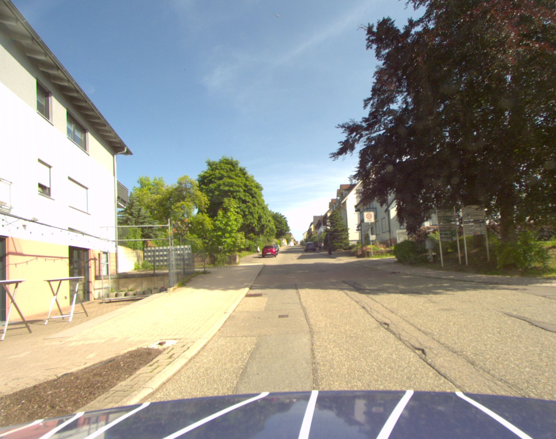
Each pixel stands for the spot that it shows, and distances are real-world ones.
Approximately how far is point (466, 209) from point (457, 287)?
4.73 meters

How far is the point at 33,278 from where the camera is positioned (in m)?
10.3

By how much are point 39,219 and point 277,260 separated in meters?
19.1

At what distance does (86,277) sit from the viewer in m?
13.9

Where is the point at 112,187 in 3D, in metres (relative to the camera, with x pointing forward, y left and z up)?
(17.91, 9.28, 1.72)

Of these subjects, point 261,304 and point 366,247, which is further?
point 366,247

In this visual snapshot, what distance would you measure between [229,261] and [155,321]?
15986mm

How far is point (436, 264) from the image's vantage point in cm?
1290

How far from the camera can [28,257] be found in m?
10.2

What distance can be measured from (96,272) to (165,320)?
10216mm

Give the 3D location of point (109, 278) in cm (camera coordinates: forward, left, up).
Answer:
(1463, 801, -294)

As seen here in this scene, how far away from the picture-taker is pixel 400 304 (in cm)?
669

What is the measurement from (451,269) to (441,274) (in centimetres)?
98

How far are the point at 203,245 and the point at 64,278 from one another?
14.2 m

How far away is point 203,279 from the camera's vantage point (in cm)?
1377

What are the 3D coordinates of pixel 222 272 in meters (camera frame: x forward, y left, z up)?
(17.06, 3.19, -3.21)

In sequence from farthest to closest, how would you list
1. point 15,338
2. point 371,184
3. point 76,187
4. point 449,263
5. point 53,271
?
point 371,184 > point 76,187 > point 449,263 > point 53,271 > point 15,338

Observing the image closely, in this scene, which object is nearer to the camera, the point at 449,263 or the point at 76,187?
the point at 449,263

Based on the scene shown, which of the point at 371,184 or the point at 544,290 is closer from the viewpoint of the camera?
the point at 544,290

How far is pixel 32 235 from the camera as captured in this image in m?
10.5

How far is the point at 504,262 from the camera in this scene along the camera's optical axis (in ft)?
34.1

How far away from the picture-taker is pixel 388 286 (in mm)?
9366

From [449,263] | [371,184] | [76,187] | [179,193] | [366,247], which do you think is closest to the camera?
[449,263]
